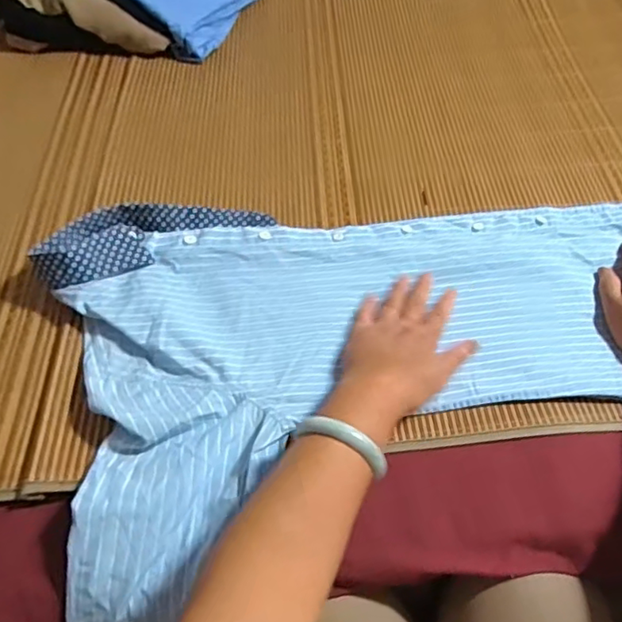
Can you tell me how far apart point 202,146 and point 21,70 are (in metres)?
0.298

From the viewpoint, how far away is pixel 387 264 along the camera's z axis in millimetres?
600

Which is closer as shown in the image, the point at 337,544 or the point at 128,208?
the point at 337,544

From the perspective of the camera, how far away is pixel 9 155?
2.437 feet

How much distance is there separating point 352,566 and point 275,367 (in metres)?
0.189

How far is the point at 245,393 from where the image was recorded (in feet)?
1.683

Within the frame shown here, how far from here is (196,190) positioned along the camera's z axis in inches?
27.97

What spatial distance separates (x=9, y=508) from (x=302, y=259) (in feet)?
1.109

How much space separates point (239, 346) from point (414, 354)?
0.167m

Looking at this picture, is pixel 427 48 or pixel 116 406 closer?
pixel 116 406

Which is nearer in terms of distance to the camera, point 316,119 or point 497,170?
point 497,170

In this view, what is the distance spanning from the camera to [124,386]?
1.735 feet

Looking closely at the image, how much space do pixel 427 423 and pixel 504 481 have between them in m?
0.083

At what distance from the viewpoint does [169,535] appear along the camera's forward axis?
0.452m

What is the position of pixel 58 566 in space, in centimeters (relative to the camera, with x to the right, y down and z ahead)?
(-18.9, 19.6, 44.9)

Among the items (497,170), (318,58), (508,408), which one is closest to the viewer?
(508,408)

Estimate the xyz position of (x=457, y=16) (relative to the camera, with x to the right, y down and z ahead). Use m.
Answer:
(0.242, -0.478, 0.932)

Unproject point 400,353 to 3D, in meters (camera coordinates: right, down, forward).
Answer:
(0.080, 0.038, 0.490)

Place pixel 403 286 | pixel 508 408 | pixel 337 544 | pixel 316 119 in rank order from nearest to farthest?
pixel 337 544 → pixel 508 408 → pixel 403 286 → pixel 316 119

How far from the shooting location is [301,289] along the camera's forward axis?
590mm

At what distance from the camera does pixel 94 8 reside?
0.843m

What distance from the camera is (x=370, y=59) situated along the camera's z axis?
2.800ft

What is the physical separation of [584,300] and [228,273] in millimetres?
372
